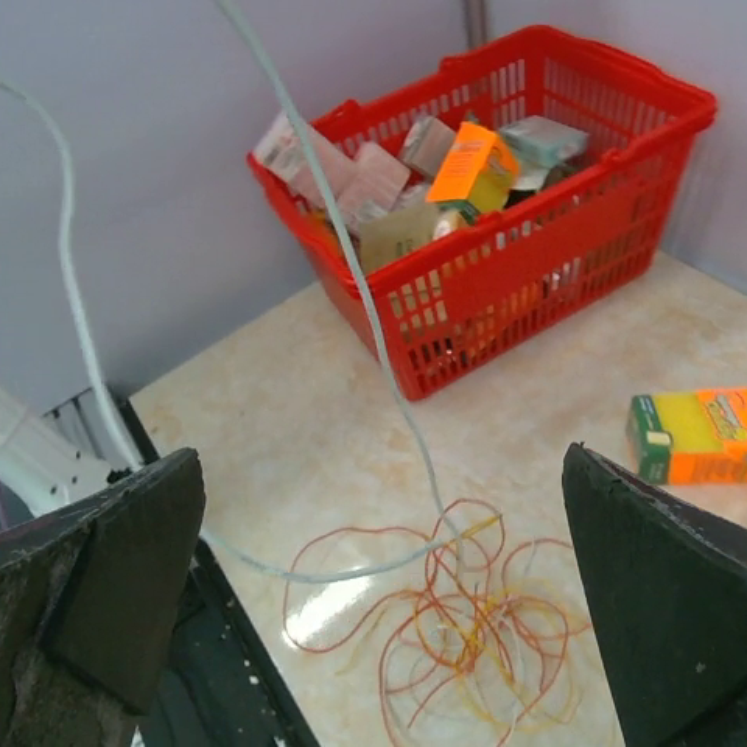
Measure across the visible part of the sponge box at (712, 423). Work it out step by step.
Physical span ≈ 9.1 cm
Edges: (712, 390), (714, 482)
Span in the image = √((714 - 712)² + (482 - 390)²) = 92 px
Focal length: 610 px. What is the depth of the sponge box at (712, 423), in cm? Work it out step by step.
Depth = focal length · physical span / span in the image = 610 · 9.1 / 92 = 60.3 cm
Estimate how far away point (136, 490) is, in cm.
11.0
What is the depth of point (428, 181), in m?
0.823
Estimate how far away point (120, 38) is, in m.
0.651
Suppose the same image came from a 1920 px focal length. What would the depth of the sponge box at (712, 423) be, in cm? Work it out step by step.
Depth = focal length · physical span / span in the image = 1920 · 9.1 / 92 = 189.9 cm
